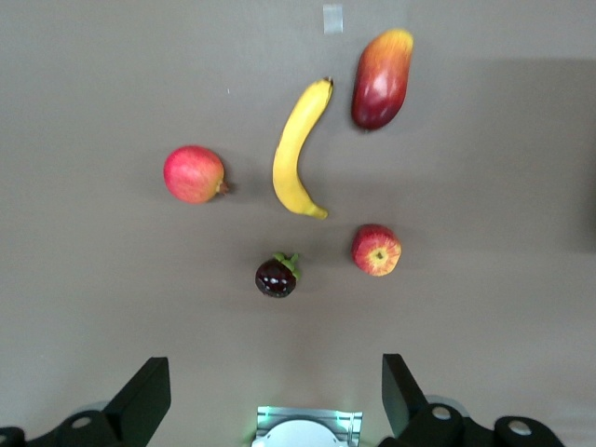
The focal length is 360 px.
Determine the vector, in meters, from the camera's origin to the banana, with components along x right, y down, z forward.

(-0.014, -0.049, 0.494)

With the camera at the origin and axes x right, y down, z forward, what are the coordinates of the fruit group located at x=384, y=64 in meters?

(0.097, -0.190, 0.420)

